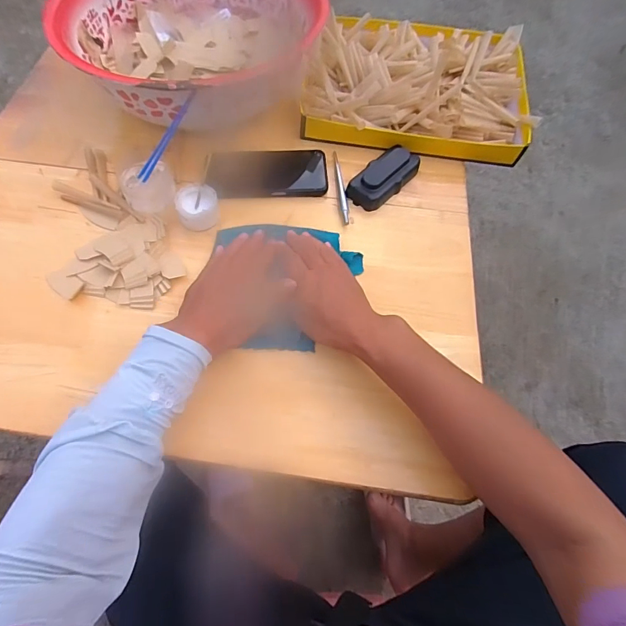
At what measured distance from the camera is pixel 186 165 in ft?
1.66

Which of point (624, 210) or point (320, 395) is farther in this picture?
point (624, 210)

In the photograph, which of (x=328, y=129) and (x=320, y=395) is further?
(x=328, y=129)

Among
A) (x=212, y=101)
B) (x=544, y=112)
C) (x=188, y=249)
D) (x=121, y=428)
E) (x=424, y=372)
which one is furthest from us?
(x=544, y=112)

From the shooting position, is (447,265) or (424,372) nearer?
(424,372)

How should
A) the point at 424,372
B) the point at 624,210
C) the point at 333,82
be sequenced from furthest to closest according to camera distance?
the point at 624,210, the point at 333,82, the point at 424,372

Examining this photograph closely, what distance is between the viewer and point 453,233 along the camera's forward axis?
486 mm

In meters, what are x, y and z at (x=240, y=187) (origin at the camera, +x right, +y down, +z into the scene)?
(-0.100, -0.171, 0.516)

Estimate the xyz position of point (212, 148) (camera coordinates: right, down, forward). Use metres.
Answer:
(-0.140, -0.228, 0.521)

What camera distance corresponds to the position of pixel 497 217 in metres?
1.18

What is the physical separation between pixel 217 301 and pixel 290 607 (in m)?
0.39

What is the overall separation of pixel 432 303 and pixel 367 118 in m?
0.27

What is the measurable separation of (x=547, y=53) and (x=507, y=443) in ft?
6.25

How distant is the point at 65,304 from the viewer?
401 mm

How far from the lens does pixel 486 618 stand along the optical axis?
442 millimetres

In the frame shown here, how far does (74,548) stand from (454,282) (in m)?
0.44

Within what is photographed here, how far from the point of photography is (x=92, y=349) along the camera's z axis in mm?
385

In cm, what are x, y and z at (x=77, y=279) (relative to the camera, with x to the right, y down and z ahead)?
(-27.2, -3.8, 41.6)

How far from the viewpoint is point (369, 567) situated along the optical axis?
791 mm

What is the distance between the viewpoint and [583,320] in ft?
3.54

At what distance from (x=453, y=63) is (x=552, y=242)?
80.5 cm

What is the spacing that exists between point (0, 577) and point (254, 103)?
0.56m

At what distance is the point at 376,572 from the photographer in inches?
31.07
